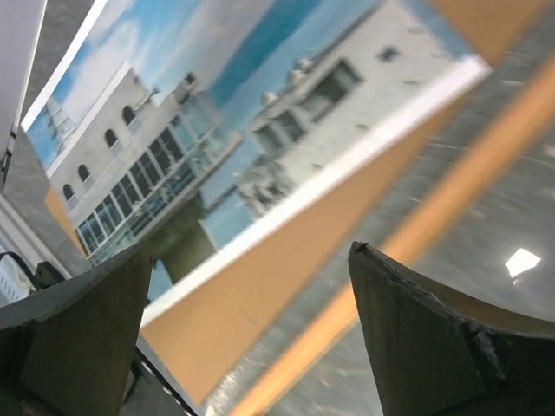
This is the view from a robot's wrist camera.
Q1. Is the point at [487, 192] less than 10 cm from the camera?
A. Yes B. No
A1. B.

